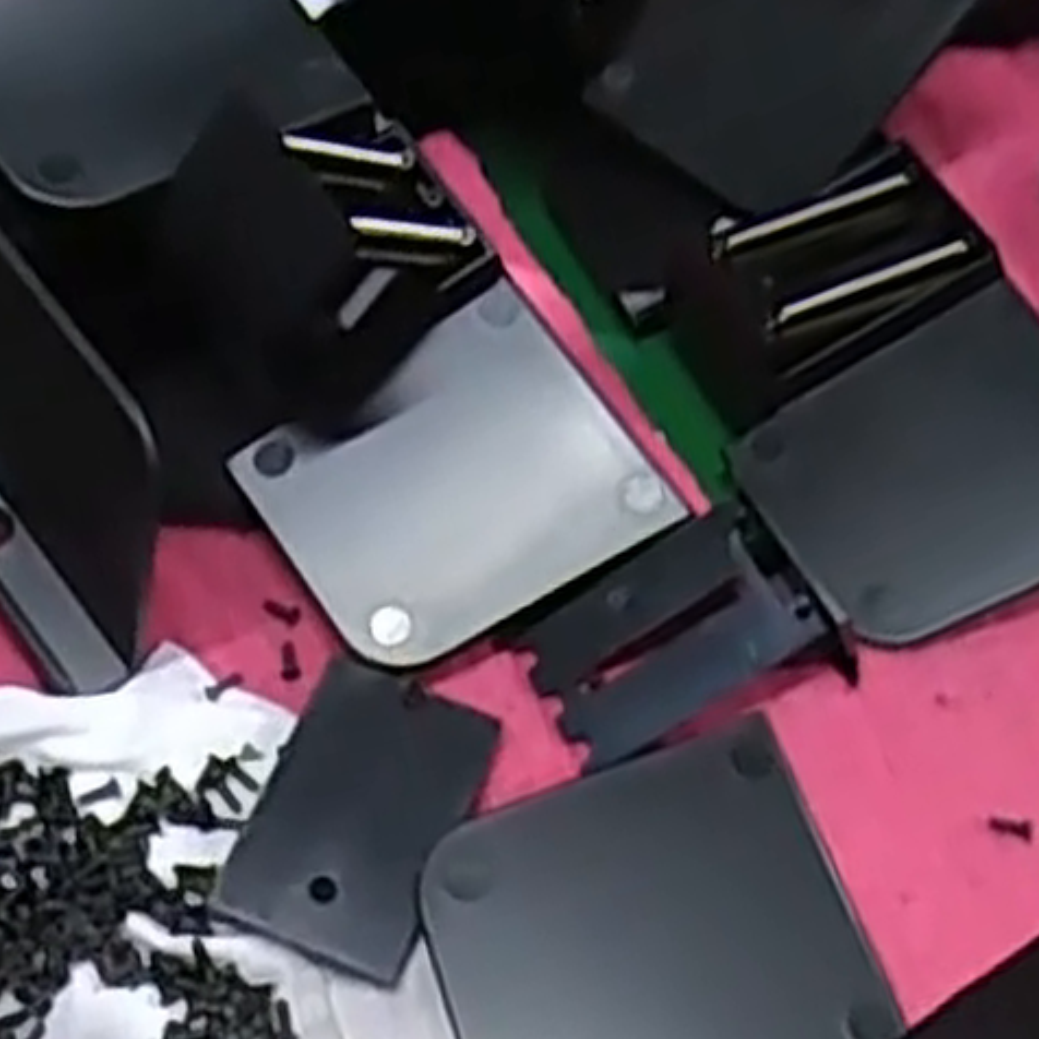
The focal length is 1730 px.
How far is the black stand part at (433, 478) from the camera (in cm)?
34.8
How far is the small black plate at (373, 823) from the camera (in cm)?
31.9
